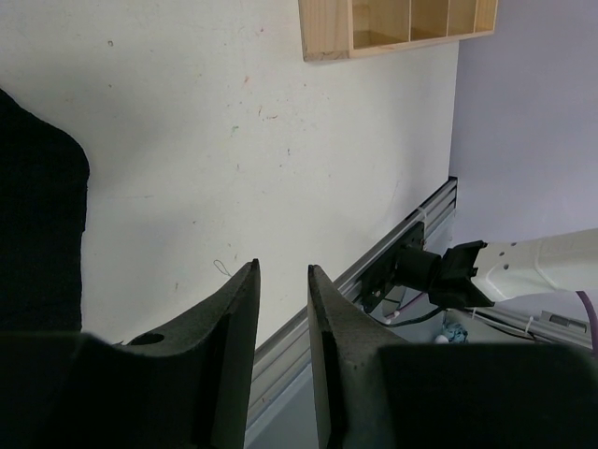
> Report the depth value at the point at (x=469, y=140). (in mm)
~713 mm.
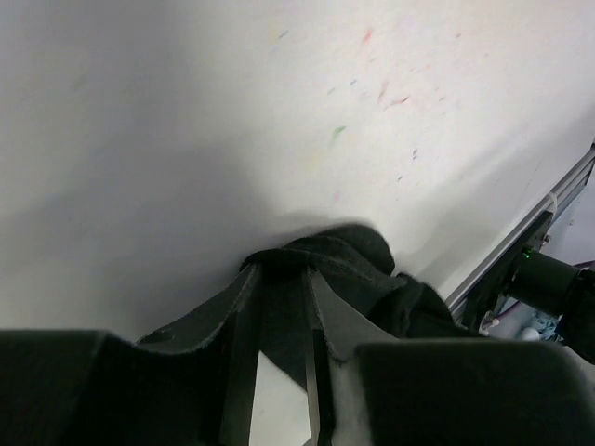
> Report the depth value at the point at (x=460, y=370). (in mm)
~31 mm.
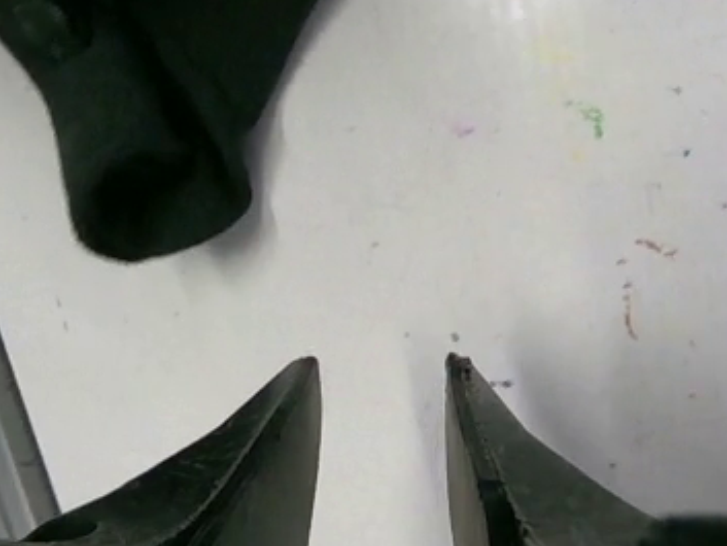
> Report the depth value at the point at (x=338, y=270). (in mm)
~214 mm.
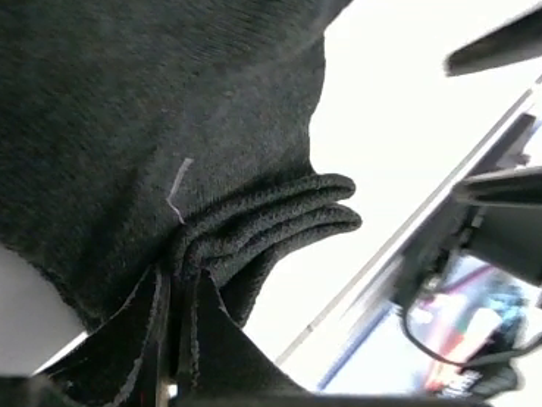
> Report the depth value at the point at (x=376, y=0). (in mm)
~189 mm.
